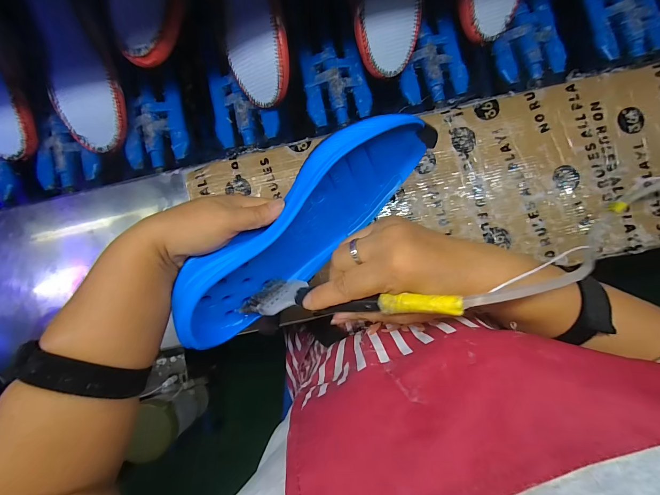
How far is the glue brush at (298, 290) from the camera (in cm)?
22.4
